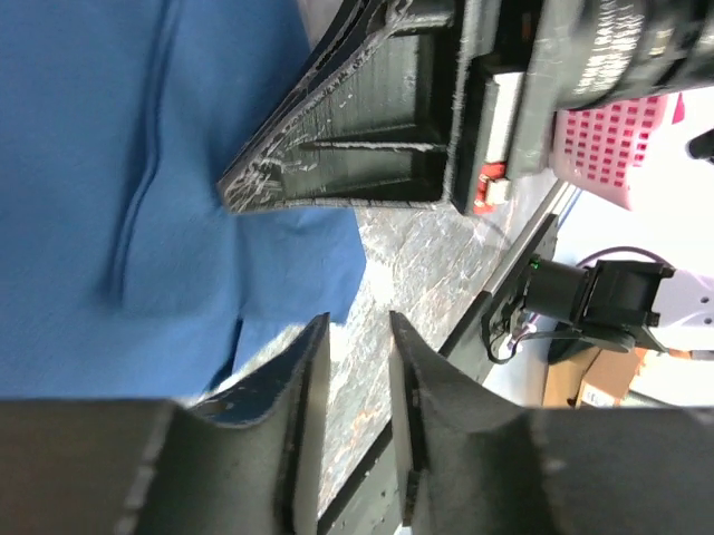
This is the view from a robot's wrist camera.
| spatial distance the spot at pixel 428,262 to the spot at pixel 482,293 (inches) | 5.5 |
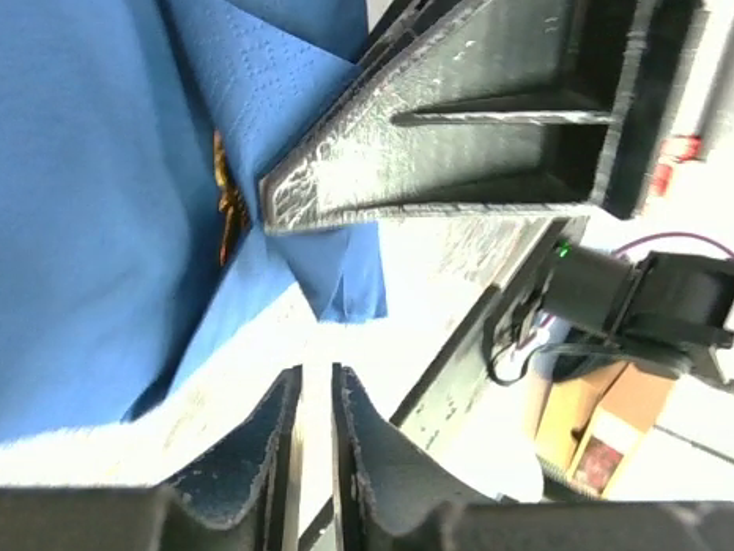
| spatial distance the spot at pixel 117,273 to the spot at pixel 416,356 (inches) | 9.0 |
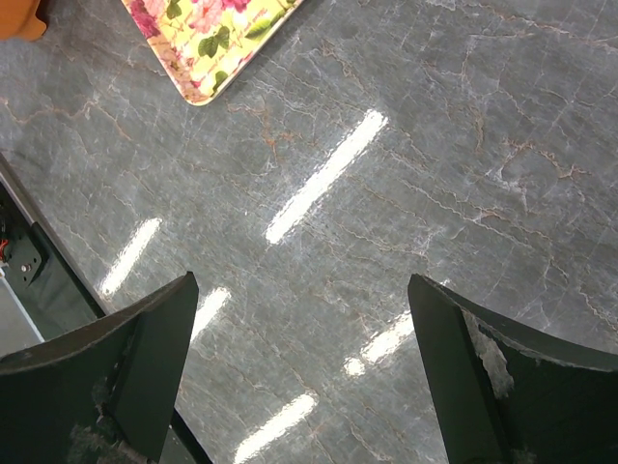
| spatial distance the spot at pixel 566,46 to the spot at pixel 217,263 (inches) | 12.3 |
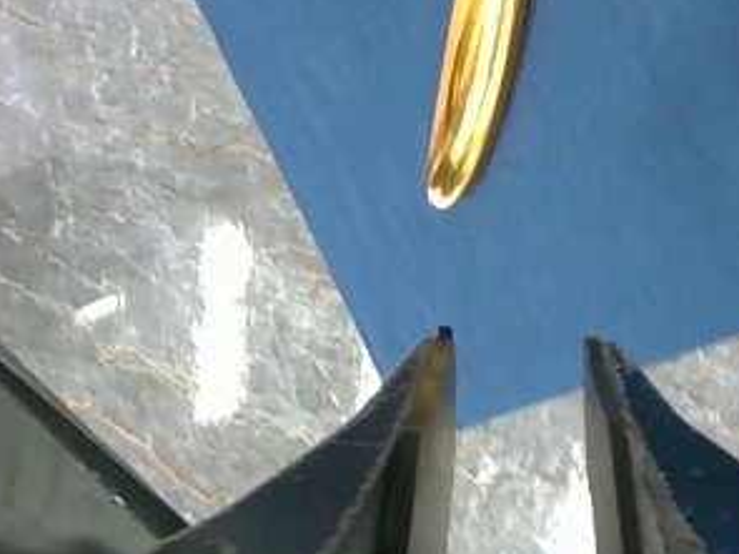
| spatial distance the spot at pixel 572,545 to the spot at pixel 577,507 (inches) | 0.5 |
